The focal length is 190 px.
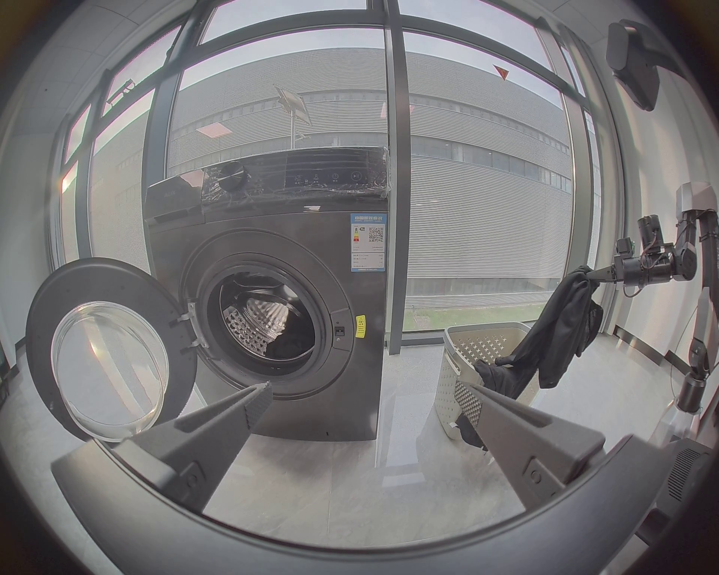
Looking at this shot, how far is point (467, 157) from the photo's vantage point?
33.28 inches

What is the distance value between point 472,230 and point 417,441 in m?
1.057

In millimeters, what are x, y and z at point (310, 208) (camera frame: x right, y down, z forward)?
(-88, -143, 334)

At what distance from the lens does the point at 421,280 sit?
42.30 inches

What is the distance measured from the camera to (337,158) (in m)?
0.312

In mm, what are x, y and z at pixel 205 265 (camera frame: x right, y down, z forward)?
(-348, -48, 368)

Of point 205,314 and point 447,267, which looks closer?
point 205,314

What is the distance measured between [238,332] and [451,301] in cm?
111.4

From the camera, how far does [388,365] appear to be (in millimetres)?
977

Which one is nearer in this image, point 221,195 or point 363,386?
point 221,195

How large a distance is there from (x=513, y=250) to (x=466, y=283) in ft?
1.331

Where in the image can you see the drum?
[262,330]

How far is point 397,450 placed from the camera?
0.532m

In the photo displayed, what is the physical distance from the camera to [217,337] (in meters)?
0.437

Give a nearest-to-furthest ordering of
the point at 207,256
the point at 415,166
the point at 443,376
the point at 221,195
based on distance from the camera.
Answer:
the point at 221,195 → the point at 207,256 → the point at 443,376 → the point at 415,166

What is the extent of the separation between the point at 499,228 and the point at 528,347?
87.1cm

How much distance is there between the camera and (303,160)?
0.310 metres

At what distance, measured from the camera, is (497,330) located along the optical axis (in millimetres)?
649
